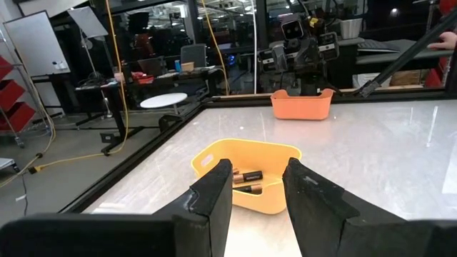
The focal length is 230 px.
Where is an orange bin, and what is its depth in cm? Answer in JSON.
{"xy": [293, 107], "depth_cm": 60.7}
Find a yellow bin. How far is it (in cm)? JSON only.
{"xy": [253, 155], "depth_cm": 39.7}
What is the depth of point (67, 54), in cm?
378.5
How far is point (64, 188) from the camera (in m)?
2.188
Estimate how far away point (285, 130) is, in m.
0.560
